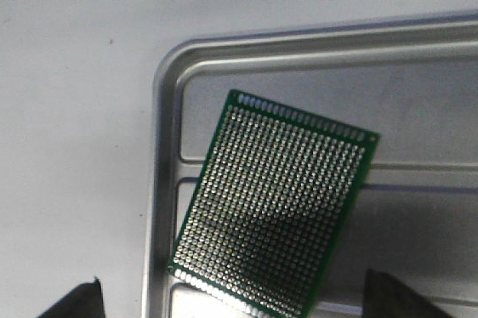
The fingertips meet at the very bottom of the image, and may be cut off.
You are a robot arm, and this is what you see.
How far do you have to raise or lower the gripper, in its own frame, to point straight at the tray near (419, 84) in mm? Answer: up: 55
